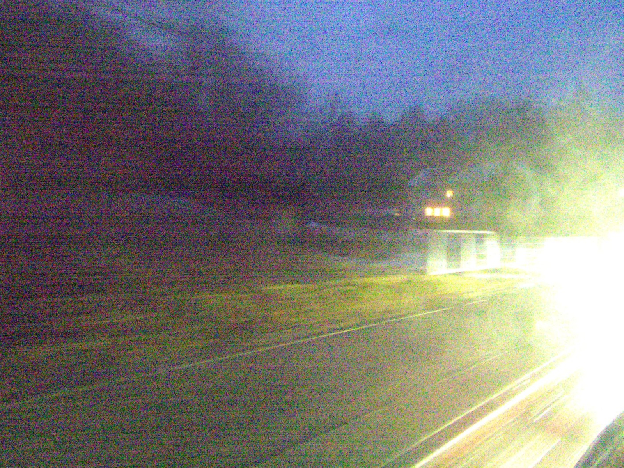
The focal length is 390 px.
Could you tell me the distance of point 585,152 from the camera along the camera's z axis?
223ft

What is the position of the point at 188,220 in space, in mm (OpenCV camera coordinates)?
(-3663, -390, 11467)

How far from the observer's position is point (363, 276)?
7.47m

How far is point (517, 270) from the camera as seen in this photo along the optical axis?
1097 cm

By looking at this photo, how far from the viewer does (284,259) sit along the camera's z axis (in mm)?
9043

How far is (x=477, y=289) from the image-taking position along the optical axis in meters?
8.35

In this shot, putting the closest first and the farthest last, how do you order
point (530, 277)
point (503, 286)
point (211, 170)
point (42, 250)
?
point (42, 250), point (503, 286), point (530, 277), point (211, 170)

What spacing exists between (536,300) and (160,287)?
6653mm

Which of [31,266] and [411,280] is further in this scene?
[411,280]

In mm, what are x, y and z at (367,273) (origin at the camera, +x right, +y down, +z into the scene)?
(1181, 800, 8209)

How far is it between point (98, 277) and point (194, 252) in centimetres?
323

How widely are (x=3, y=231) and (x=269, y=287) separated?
407 centimetres

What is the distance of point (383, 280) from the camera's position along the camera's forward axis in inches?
292

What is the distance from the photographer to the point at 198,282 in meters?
6.15

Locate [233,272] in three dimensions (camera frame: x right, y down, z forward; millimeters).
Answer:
(-1440, 688, 7162)

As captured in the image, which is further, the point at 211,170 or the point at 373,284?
the point at 211,170

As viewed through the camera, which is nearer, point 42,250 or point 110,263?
point 42,250

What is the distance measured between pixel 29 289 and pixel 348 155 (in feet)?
112

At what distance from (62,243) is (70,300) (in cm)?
210

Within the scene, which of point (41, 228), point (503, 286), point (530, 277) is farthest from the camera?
point (530, 277)

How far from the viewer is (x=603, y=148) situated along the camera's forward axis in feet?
236

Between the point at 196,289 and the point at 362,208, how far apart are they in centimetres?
3016

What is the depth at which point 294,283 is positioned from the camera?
266 inches
